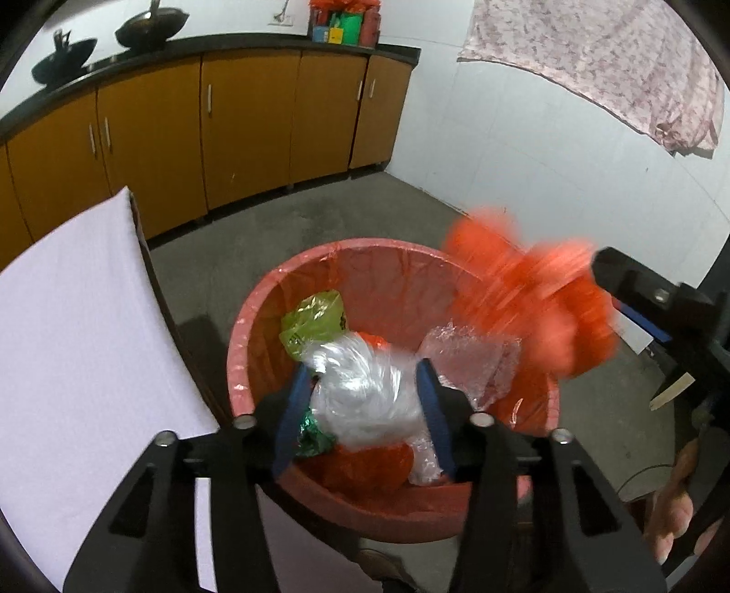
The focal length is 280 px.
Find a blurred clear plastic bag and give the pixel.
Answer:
(365, 392)

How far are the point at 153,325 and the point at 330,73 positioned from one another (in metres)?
1.247

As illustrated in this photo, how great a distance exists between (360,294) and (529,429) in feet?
0.735

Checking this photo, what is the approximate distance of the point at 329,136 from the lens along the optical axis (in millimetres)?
1178

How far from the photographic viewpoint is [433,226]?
4.266 feet

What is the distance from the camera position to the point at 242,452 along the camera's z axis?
0.062 metres

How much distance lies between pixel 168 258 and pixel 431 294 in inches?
39.42

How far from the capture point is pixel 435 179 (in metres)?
1.477

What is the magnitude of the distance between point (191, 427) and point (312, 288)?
172mm

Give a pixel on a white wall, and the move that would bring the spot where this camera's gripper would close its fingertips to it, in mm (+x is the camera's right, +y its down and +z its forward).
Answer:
(525, 151), offset (767, -729, 917)

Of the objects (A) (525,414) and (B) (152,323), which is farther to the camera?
(A) (525,414)

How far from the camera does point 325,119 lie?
109.8cm

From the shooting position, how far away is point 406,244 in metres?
0.298

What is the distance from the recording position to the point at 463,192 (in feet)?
4.606

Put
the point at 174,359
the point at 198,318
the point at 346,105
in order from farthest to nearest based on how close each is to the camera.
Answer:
the point at 346,105, the point at 198,318, the point at 174,359

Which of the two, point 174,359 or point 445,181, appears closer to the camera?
point 174,359

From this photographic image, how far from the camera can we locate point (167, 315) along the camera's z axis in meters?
0.194

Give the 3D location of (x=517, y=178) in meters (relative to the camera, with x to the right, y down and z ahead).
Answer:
(0.754, -0.584, 1.147)

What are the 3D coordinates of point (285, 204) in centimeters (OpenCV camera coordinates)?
(-36.4, -42.9, 121.7)

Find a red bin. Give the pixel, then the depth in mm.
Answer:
(351, 260), 284 mm

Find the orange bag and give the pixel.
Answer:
[525,297]

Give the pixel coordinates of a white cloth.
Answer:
(69,329)
